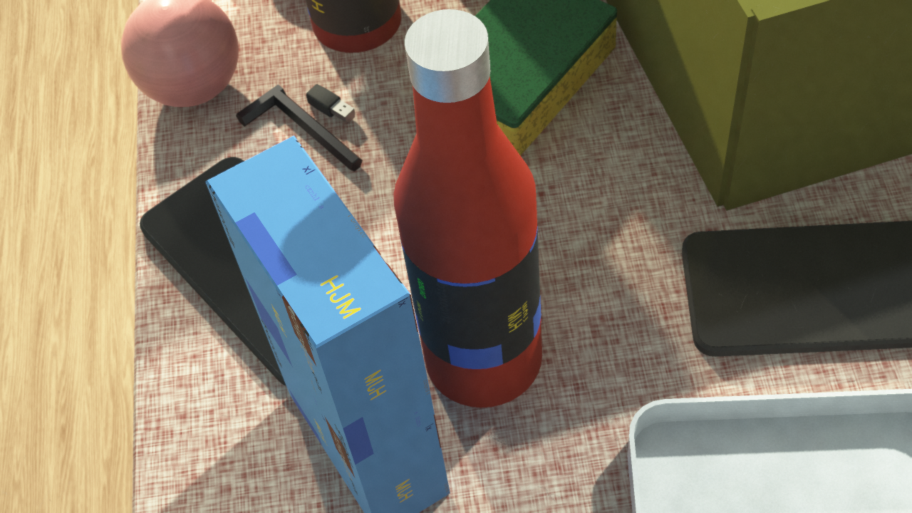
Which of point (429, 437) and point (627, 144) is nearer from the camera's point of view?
point (429, 437)

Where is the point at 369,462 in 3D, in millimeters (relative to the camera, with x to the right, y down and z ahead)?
(-36, 86, 536)

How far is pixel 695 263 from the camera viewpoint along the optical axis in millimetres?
660

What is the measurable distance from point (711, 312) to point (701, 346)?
0.020 metres

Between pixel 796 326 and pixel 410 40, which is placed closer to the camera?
pixel 410 40

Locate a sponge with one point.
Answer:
(542, 58)

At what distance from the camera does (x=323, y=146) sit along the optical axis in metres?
0.727

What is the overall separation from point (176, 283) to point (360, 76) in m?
0.170

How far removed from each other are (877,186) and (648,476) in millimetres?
215

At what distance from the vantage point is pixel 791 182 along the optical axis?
0.683 m

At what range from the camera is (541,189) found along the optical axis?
703 millimetres

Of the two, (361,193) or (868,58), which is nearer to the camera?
(868,58)

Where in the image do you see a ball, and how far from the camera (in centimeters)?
(179, 50), 70.6 centimeters

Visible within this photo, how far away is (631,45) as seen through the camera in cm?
75.5

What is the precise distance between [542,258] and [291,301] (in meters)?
0.243

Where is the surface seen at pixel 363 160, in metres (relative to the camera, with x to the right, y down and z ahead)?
(-0.053, -0.055, 0.724)

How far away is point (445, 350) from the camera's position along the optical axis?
0.592 metres

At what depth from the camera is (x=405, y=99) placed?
2.452ft

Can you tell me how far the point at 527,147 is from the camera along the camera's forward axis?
28.24 inches
